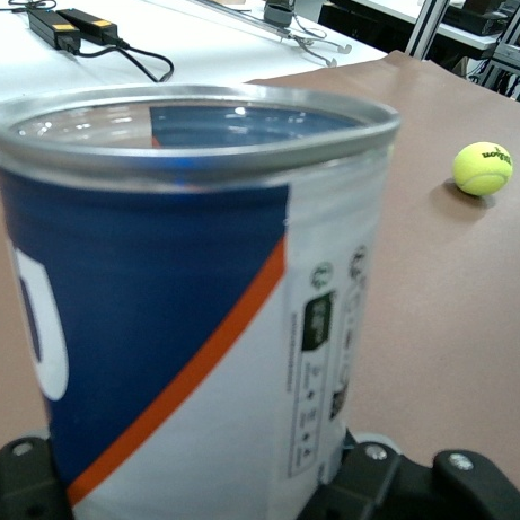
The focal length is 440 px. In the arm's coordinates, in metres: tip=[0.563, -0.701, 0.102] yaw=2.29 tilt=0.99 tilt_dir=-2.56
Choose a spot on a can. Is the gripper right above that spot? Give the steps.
Can: pixel (191, 226)
Where the gripper would land: below the picture
Error right in the picture ~ -0.019 m
Error up in the picture ~ -0.037 m (measured parallel to the ground, though from here the point appears above the landing spot)
Picture right, in the arm's axes = (cos(yaw), sin(yaw)) = (cos(2.29), sin(2.29)) = (-0.659, 0.752)
Picture up, in the arm's axes = (-sin(yaw), cos(yaw)) = (-0.752, -0.659)
Move = error right * picture right + error up * picture up = -0.019 * (-0.659, 0.752) + (-0.037) * (-0.752, -0.659) = (0.040, 0.010) m
Goal = tip + move = (0.563, -0.701) + (0.040, 0.010) = (0.603, -0.691) m
Length of the move = sqrt(0.040**2 + 0.010**2) = 0.041 m
Lined up (within 0.02 m)? 0.041 >= 0.02, so no
